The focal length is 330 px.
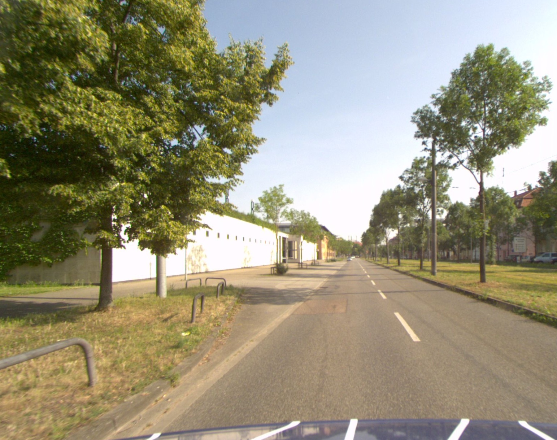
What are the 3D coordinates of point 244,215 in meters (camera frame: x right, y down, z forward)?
(-3.43, -0.39, 41.30)

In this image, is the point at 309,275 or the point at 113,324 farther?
the point at 309,275

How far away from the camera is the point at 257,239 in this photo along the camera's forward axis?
45.0 meters

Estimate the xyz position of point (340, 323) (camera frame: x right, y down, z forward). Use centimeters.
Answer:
(158, 258, 787)

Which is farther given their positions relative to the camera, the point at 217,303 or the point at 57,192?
the point at 217,303

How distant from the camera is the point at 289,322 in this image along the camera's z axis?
27.6 ft

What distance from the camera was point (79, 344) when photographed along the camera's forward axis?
259 inches

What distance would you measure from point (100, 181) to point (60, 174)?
3.74ft

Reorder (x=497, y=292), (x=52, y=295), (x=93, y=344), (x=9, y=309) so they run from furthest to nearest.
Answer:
(x=52, y=295), (x=9, y=309), (x=497, y=292), (x=93, y=344)

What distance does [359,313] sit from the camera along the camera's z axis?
917cm

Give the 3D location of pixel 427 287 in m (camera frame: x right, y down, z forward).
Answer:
(7.03, 3.12, 14.05)

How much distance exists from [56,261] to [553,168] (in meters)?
32.3

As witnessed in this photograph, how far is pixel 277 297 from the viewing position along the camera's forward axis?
43.9 feet

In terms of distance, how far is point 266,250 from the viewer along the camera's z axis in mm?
49058

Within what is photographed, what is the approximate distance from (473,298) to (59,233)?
64.7 feet

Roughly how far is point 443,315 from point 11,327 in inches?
387

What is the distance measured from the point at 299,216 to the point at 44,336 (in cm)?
3409

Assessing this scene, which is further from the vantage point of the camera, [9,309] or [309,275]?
[309,275]

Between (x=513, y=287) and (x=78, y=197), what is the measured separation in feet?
45.1

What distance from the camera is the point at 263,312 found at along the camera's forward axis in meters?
10.0

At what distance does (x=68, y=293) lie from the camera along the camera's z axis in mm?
16393

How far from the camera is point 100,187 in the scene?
27.5 ft

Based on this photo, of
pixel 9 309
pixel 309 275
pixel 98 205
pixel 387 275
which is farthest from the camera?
pixel 309 275
